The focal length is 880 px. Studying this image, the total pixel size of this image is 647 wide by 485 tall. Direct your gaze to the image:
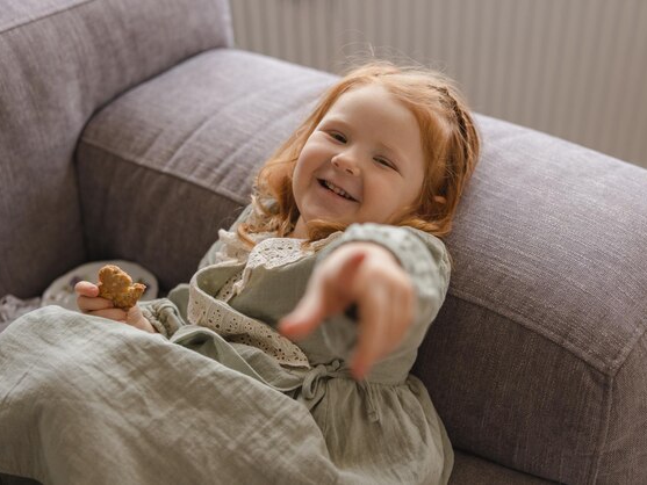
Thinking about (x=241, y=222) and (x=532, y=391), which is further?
(x=241, y=222)

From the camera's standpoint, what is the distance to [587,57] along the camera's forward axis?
6.77ft

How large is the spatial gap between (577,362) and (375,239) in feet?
1.46

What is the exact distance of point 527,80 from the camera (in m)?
2.13

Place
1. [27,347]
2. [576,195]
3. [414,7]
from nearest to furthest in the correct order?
[27,347] < [576,195] < [414,7]

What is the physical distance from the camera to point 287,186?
1.22 m

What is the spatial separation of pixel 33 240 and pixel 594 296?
87 cm

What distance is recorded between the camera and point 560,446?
3.45ft

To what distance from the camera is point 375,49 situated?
212 centimetres

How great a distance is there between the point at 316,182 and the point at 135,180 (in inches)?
16.3

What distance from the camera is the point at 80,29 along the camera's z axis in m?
1.42

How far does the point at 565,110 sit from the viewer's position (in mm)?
2167

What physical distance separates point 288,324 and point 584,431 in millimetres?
589

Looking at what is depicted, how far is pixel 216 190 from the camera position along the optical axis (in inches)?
52.3

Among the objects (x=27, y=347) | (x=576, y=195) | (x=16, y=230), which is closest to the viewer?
(x=27, y=347)

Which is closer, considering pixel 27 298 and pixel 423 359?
pixel 423 359

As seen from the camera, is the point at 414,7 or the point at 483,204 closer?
the point at 483,204

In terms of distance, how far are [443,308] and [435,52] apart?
46.0 inches

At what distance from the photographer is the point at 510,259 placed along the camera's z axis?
3.56 feet

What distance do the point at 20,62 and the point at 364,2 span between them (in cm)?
98

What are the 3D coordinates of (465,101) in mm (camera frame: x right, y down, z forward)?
(196, -196, 1211)

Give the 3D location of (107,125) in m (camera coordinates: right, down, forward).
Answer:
(-0.36, -0.19, 1.45)

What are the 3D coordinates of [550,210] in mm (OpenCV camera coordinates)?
(294, -42, 1134)
